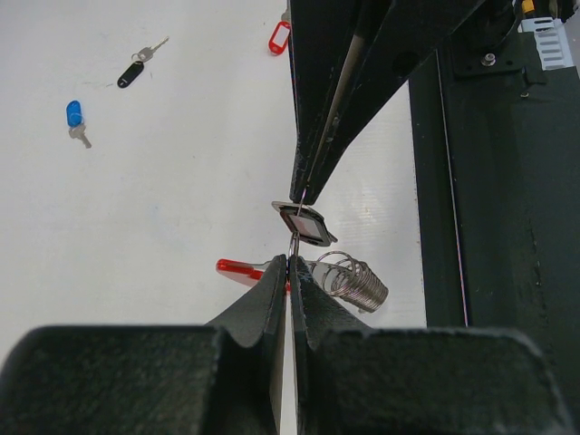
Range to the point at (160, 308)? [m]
0.385 m

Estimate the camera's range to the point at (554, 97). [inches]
14.0 in

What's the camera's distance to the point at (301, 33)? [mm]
107 mm

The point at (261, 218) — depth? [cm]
39.3 cm

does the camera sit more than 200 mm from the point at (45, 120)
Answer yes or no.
Yes

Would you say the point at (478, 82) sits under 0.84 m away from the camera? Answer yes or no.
Yes

